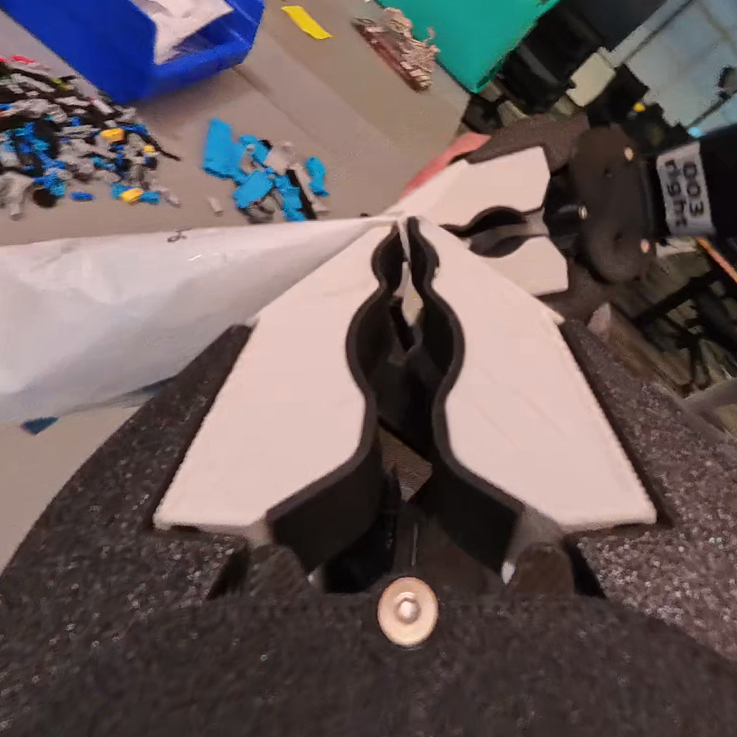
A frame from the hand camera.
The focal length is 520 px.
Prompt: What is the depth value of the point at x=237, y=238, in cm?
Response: 12

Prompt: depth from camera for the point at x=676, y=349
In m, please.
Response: 3.82

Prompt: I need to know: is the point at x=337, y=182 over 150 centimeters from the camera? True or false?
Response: false

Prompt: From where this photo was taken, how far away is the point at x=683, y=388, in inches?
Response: 137

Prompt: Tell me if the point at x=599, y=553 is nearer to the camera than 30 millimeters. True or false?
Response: false

